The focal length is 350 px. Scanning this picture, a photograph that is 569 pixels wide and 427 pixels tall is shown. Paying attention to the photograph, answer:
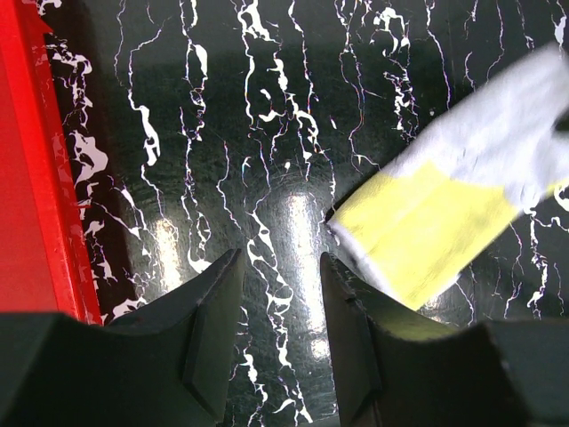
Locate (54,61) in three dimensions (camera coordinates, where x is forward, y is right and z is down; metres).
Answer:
(0.289, -0.195, -0.131)

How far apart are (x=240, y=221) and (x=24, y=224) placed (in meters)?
0.178

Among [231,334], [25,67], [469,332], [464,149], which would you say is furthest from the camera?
[464,149]

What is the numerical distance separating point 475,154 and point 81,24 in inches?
14.38

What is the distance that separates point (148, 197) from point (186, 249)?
0.057 meters

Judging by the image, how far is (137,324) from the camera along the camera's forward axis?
0.233 feet

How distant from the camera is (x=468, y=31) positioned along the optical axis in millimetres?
344

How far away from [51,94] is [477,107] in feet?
1.180

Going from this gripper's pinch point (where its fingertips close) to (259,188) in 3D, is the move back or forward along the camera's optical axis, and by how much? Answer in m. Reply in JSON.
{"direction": "forward", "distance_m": 0.174}

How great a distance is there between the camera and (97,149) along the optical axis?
299mm

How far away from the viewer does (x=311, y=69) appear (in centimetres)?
32.3

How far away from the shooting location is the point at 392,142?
1.114 ft

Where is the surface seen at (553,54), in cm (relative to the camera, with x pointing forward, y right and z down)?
(31.5, 24.6, -14.9)

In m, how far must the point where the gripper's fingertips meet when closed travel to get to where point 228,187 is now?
0.183

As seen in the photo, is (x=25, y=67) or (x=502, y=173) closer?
(x=25, y=67)

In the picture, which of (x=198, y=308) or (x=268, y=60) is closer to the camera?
(x=198, y=308)

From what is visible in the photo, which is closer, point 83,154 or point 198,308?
point 198,308

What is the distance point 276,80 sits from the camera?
318 mm

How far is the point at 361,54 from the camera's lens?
0.329 metres

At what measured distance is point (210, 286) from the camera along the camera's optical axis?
0.333ft

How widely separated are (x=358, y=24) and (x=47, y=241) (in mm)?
318

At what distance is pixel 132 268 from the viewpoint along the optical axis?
310 millimetres

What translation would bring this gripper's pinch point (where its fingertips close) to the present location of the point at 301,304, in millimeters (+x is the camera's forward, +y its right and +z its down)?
(188, 17, 66)

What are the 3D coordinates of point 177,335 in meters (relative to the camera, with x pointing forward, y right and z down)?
(0.066, -0.021, 0.023)

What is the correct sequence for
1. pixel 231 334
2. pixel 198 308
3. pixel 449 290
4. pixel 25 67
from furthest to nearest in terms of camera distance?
1. pixel 449 290
2. pixel 25 67
3. pixel 231 334
4. pixel 198 308

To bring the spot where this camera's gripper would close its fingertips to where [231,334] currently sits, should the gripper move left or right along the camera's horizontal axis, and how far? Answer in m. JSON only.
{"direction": "left", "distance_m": 0.019}

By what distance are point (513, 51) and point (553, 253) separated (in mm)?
221
